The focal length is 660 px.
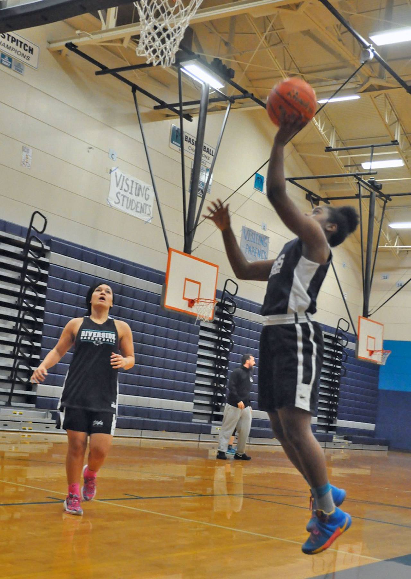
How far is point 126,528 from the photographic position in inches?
165

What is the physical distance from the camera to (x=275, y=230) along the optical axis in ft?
55.1

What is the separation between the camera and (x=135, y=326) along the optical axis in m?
12.1

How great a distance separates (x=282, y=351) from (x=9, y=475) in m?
3.58

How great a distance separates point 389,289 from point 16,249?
47.3 feet

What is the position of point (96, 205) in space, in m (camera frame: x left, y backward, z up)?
(1.94, -11.66, 1.49)

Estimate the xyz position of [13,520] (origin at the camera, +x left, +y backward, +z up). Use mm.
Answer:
(1147, -3934, -1379)

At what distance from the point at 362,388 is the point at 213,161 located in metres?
10.9

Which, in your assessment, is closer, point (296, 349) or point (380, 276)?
point (296, 349)

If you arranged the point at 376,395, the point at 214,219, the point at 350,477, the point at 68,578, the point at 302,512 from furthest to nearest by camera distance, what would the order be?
the point at 376,395 > the point at 350,477 > the point at 302,512 > the point at 214,219 > the point at 68,578

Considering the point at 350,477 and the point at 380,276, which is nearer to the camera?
the point at 350,477

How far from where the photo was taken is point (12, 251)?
33.0 feet

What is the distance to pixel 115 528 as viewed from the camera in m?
4.15

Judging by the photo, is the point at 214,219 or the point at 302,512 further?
the point at 302,512

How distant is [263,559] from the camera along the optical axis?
3744 millimetres

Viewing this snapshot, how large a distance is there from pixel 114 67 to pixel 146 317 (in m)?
4.69

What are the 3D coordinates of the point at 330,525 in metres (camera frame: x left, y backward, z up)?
(-0.58, -3.04, -1.09)

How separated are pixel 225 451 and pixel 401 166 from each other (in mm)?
10209

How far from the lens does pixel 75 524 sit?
4090 millimetres

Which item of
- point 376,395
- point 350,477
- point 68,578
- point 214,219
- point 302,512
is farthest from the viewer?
point 376,395

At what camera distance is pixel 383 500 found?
24.2 feet

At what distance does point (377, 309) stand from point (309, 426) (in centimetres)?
1652

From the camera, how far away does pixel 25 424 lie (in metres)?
9.80
